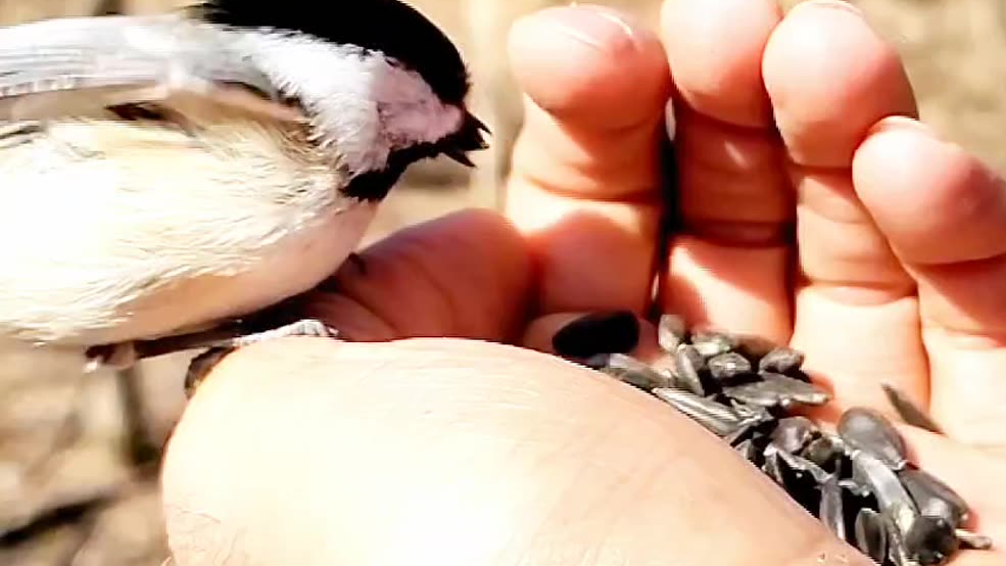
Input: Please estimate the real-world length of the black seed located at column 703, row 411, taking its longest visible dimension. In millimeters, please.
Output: 11mm
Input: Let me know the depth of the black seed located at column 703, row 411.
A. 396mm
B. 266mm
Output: B.
